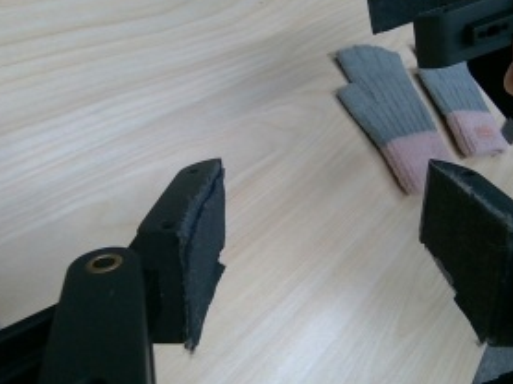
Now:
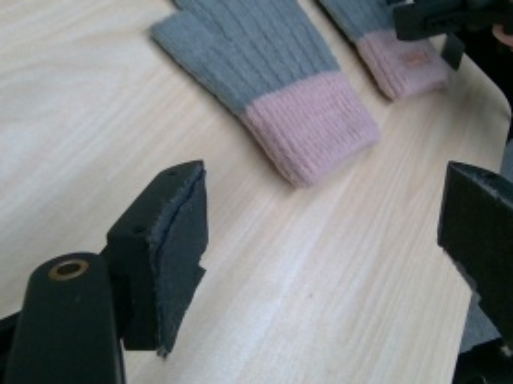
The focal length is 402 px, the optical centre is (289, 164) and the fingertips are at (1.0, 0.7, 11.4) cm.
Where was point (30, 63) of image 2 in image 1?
[285, 101]
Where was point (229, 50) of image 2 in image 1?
[377, 109]
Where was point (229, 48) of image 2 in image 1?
[377, 108]
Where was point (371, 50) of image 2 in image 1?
[456, 122]
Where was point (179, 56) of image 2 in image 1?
[352, 108]
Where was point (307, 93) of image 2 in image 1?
[419, 141]
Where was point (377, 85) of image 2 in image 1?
[457, 145]
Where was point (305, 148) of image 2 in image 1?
[418, 171]
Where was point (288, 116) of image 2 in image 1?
[409, 152]
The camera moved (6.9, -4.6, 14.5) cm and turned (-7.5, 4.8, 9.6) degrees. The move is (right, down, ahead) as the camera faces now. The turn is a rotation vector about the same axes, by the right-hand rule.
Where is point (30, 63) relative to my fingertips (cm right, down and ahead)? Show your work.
Match in image 1: (285, 101)
Lens distortion: small
Without the rotation = (285, 101) rotated by (7.5, -4.8, -9.6) degrees = (235, 50)
Parallax in x = 235 − 30 = 205 px
Pixels from centre = 235 − 289 = -54 px
Depth = (focal length × move right − pixels from centre × move ahead) / parallax = (402 × 6.9 − (-54) × 14.5) / 205 = (2773.8 − (-783)) / 205 = 3556.8 / 205 = 17.4 cm
Right of the camera ≈ -11.4 cm
Down from the camera ≈ -4.4 cm
Offset = (right, down, depth) − fingertips = (-11.4, -4.4, 17.4) − (1.0, 0.7, 11.4) = (-12.4, -5.1, 6.0) cm
Is that point where the fingertips would close? no
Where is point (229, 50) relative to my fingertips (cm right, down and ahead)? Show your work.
Match in image 1: (377, 109)
Lens distortion: small
Without the rotation = (377, 109) rotated by (7.5, -4.8, -9.6) degrees = (329, 44)
Parallax in x = 329 − 229 = 100 px
Pixels from centre = 329 − 289 = 40 px
Depth = (focal length × move right − pixels from centre × move ahead) / parallax = (402 × 6.9 − 40 × 14.5) / 100 = (2773.8 − 580) / 100 = 2193.8 / 100 = 21.9 cm
Right of the camera = (x − centre x) × depth / focal length = (229 − 289) × 21.9 / 402 = -3.3 cm
Down from the camera = (y − centre y) × depth / focal length = (50 − 164) × 21.9 / 402 = -6.2 cm
Offset = (right, down, depth) − fingertips = (-3.3, -6.2, 21.9) − (1.0, 0.7, 11.4) = (-4.3, -6.9, 10.5) cm
Is that point where the fingertips would close? no
